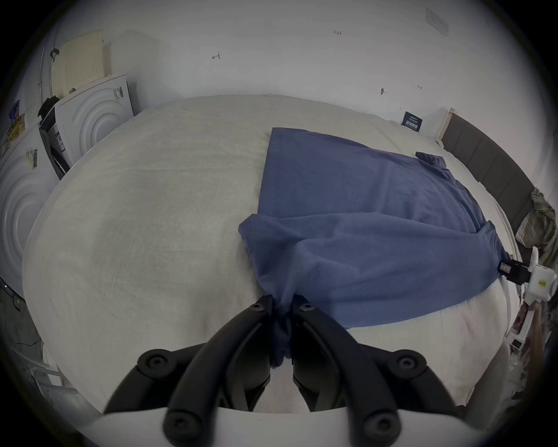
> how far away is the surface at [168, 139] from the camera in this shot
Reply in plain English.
The camera sees the surface at [168, 139] at a depth of 28.4cm.
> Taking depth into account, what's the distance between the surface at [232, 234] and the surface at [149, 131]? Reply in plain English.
Going straight from the surface at [232, 234] to the surface at [149, 131] covers 46.1cm.
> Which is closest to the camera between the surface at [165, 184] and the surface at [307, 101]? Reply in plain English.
Looking at the surface at [165, 184] and the surface at [307, 101], the camera sits closer to the surface at [165, 184].
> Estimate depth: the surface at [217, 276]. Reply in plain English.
The camera sees the surface at [217, 276] at a depth of 13.3cm.
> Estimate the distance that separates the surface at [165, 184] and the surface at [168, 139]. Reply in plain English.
The distance of the surface at [165, 184] from the surface at [168, 139] is about 18.1cm.
